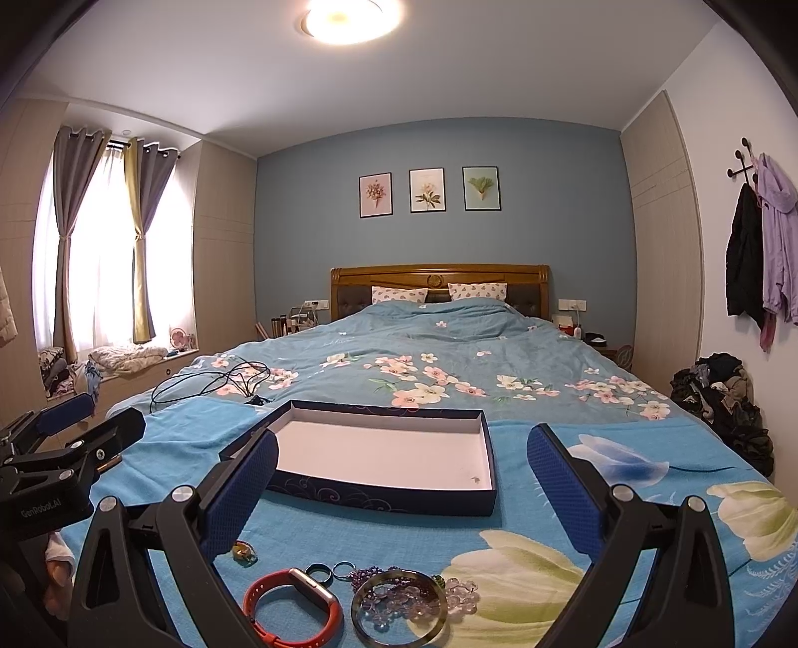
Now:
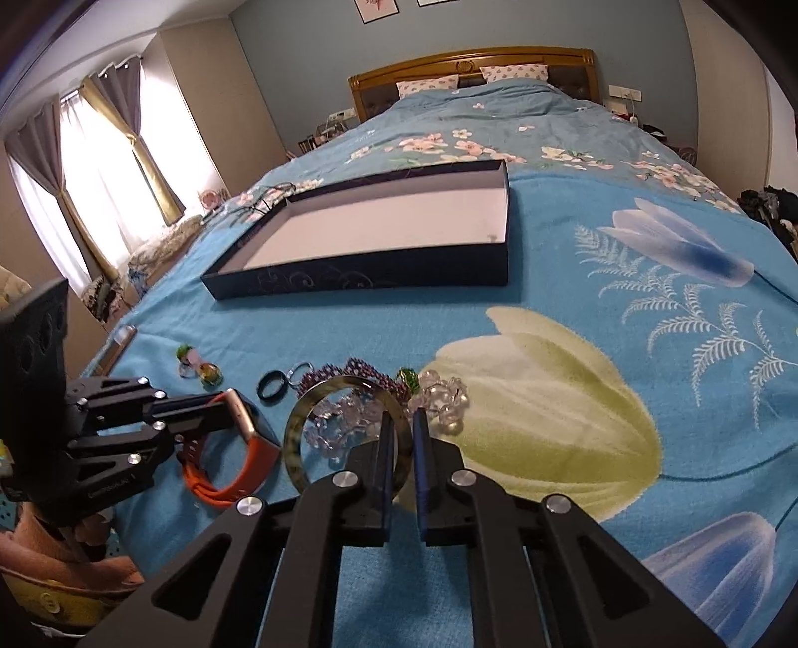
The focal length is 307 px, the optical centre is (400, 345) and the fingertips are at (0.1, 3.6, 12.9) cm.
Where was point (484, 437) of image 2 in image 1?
[490, 606]
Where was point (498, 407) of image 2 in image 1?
[495, 590]
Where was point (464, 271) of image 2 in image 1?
[463, 508]
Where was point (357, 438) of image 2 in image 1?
[401, 613]
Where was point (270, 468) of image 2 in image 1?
[336, 629]
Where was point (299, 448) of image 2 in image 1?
[359, 617]
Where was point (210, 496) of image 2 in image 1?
[288, 644]
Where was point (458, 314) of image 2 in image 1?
[459, 536]
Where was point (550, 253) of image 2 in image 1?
[518, 490]
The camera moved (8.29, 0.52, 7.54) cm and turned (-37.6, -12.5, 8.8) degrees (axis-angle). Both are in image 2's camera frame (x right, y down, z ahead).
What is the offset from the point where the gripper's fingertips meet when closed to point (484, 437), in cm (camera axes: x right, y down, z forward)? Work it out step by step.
Same point in image 1: (490, 606)
Lens distortion: too large to triangulate
Depth ≈ 12.6 cm
Right of the camera ≈ 3.6 cm
Down from the camera ≈ 4.0 cm
Offset = (right, down, depth) - fingertips = (3.6, 4.0, 12.6) - (0.1, 3.6, 12.9) = (3.5, 0.4, -0.3) cm
Would closing now pinch that exact spot? maybe
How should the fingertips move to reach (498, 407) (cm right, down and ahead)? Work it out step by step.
Same point in image 1: (495, 590)
Lens distortion: too large to triangulate
Depth ≈ 13.4 cm
Right of the camera ≈ 4.5 cm
Down from the camera ≈ 2.9 cm
Offset = (right, down, depth) - fingertips = (4.5, 2.9, 13.4) - (0.1, 3.6, 12.9) = (4.4, -0.7, 0.5) cm
Would closing now pinch that exact spot? maybe
